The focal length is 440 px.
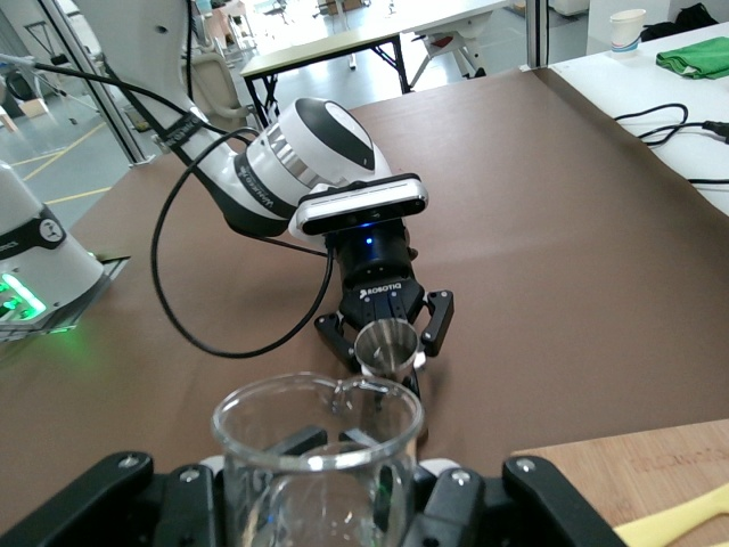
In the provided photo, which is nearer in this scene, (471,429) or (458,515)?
(458,515)

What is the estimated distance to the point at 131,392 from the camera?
54.3 centimetres

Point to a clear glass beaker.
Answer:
(317, 450)

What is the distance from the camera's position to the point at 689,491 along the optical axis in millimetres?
303

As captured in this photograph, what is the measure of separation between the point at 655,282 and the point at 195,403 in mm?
533

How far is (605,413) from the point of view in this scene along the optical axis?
379 millimetres

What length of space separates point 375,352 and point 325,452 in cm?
21.1

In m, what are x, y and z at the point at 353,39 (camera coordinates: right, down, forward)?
(-0.070, -1.170, 2.168)

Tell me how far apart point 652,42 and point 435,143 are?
650mm

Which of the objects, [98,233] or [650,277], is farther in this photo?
[98,233]

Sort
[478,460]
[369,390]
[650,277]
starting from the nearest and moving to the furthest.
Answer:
[369,390]
[478,460]
[650,277]

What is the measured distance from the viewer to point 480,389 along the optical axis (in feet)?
1.407

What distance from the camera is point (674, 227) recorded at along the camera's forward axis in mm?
540

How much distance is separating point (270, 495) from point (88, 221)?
114.1 cm

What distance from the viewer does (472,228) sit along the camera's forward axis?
64.0 centimetres

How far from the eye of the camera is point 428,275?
582 mm

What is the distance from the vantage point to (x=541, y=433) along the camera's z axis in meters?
0.379

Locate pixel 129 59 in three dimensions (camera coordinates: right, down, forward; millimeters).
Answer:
(-220, -199, 402)
